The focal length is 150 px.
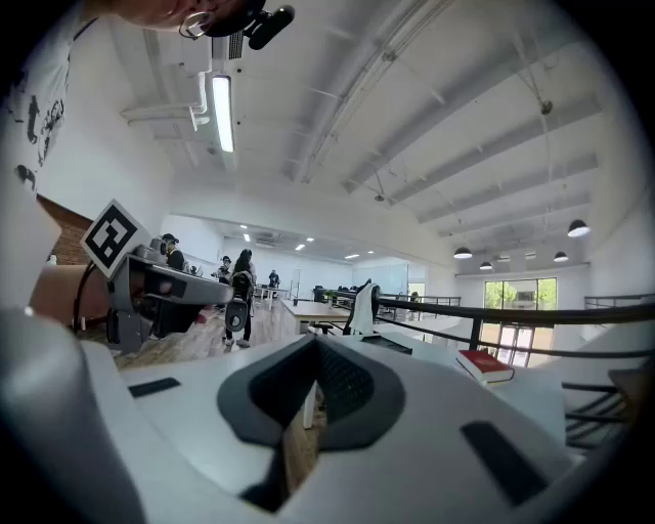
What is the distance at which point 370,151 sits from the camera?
2610mm

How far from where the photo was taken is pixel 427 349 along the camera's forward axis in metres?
0.794

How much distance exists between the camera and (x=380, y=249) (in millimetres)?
4336

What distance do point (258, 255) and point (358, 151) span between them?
4.705 m

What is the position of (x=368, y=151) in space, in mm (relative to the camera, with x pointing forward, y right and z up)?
(2640, 942, 2179)

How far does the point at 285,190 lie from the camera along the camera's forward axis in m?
3.509

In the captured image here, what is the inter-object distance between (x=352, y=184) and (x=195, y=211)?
378.5 centimetres

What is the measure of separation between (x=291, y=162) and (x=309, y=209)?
1163mm

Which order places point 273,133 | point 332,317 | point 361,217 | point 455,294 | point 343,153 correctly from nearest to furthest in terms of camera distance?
point 332,317, point 273,133, point 343,153, point 361,217, point 455,294

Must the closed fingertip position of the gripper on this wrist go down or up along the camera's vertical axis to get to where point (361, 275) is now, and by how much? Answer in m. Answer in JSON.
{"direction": "down", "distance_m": 0.525}

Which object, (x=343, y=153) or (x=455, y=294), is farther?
(x=455, y=294)

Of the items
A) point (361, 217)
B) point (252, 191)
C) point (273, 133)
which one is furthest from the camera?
point (361, 217)

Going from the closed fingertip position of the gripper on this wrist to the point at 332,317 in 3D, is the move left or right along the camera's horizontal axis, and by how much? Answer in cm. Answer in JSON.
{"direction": "right", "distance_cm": 13.2}

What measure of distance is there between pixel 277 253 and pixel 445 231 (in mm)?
6388

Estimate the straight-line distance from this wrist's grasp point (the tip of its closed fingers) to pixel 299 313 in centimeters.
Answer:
178.2

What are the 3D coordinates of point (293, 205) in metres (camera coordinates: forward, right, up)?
(3.530, -0.680, 1.332)

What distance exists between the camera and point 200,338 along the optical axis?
6.998ft

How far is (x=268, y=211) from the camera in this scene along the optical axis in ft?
10.936

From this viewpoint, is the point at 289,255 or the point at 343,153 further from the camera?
the point at 289,255

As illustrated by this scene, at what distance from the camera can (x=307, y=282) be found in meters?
5.787

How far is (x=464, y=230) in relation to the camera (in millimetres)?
4117

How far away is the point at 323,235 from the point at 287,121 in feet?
8.197

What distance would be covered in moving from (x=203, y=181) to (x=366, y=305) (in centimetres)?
427.4

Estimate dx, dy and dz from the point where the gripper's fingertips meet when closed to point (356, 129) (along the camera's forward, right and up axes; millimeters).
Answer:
(2061, 612, 2335)

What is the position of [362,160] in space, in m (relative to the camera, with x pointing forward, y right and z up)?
(2.876, 0.869, 2.138)

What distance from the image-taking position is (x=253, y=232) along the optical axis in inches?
216.68

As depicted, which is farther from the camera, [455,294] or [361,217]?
[455,294]
